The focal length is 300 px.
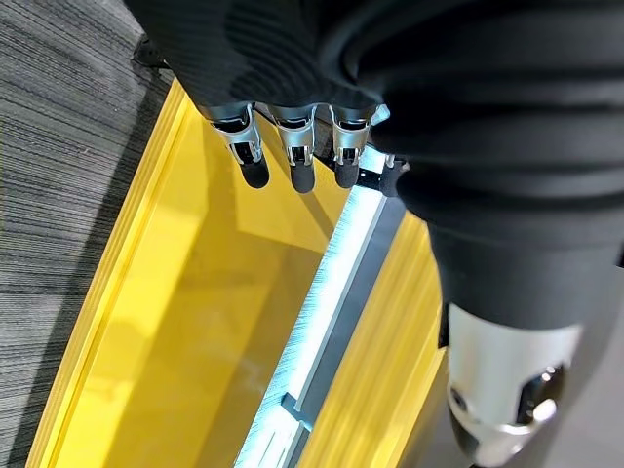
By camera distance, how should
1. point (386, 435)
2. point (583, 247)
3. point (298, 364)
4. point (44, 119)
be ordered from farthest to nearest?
point (298, 364), point (44, 119), point (386, 435), point (583, 247)

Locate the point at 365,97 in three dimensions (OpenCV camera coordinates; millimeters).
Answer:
(14, -46, 91)

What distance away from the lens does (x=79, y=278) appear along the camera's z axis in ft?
1.461

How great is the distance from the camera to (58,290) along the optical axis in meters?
0.430

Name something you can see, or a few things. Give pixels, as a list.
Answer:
- grey metal strip (359, 293)

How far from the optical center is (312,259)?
0.569 metres

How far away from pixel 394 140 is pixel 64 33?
1.622ft

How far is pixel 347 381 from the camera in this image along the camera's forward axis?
0.175 meters

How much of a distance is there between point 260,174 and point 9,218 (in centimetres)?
39.6

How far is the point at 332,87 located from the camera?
8.1 cm

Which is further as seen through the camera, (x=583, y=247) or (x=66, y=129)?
(x=66, y=129)

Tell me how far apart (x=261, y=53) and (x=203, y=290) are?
37.8cm

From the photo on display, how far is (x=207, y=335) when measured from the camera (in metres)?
0.438

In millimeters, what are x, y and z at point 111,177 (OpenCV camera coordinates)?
(-295, -105, 436)

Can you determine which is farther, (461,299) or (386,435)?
(386,435)

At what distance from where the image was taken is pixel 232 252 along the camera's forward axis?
42.5 centimetres

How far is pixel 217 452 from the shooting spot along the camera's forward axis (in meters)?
0.544

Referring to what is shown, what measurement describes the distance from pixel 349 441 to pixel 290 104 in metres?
0.168
